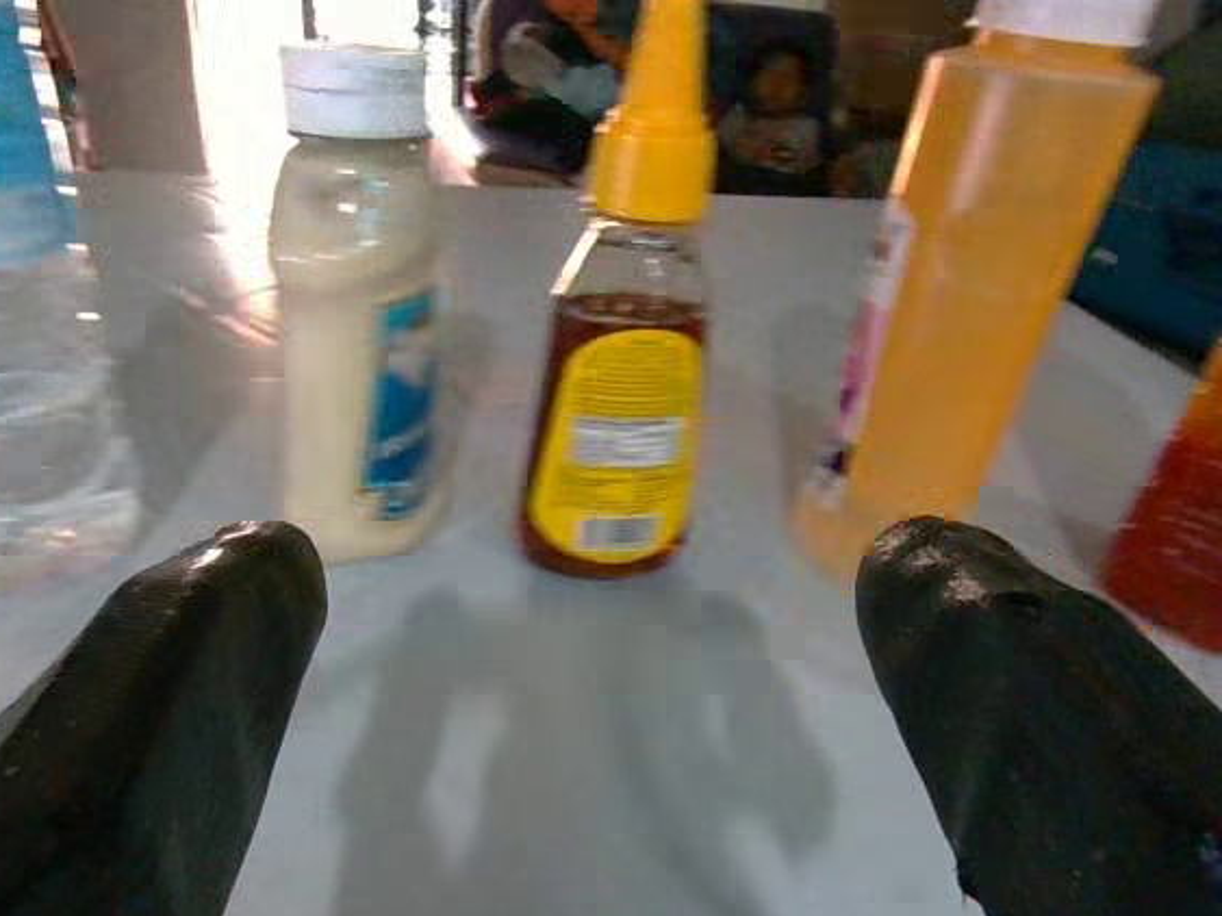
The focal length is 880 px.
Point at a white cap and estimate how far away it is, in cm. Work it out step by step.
Location: (346, 92)
Edges: (285, 91), (424, 91)
Size in pixels = 424 - 285 = 139 px
Actual size ~ 3.3 cm
Distance from the camera = focal length * actual size / size in pixels = 880 * 3.3 / 139 = 20.9 cm
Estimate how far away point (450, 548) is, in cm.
28.1
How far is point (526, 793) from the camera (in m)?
0.20
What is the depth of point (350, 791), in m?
0.20
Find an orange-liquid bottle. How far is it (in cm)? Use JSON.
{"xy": [1032, 113], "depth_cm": 20.7}
